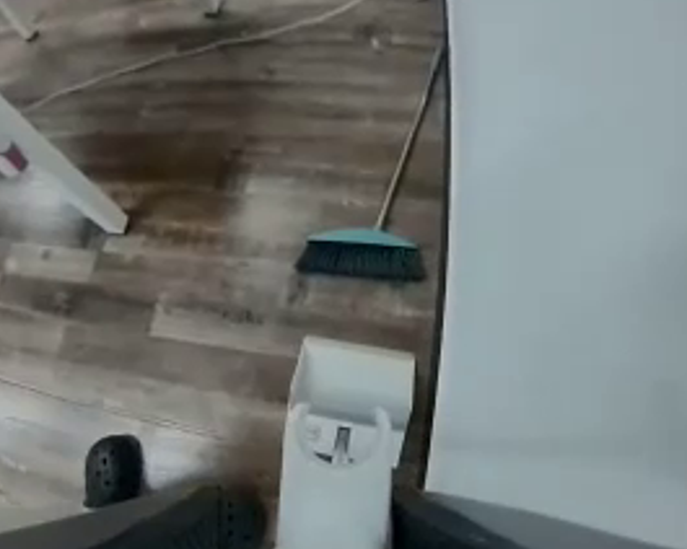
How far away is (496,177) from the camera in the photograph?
1.932 feet

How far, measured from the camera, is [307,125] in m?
1.031

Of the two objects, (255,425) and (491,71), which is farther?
(255,425)

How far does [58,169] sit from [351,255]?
64.4 centimetres

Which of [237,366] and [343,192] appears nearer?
[237,366]

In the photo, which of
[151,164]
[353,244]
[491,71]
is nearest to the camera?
[491,71]

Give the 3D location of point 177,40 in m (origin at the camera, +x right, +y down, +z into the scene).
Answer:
(-0.557, -0.824, 1.186)

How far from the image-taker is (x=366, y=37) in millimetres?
1152

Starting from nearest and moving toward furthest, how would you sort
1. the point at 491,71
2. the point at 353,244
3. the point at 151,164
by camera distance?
the point at 491,71 < the point at 353,244 < the point at 151,164

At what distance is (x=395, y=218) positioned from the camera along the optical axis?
3.053ft

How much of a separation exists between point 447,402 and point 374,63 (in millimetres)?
974

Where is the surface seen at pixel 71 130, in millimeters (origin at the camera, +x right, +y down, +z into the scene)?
(-872, -484, 1071)

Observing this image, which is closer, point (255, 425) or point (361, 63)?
point (255, 425)

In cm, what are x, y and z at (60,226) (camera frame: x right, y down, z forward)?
(-79.5, -14.8, 94.9)

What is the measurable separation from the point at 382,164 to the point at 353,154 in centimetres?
7.9

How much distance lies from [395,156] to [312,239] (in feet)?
1.034

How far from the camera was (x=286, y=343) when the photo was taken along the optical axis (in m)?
0.833

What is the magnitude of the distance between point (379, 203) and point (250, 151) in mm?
374

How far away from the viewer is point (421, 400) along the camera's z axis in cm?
78.0

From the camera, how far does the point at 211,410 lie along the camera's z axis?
785 mm

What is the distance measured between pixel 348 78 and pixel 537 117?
768mm

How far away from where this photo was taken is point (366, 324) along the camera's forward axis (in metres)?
0.845

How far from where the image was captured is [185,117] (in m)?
1.059
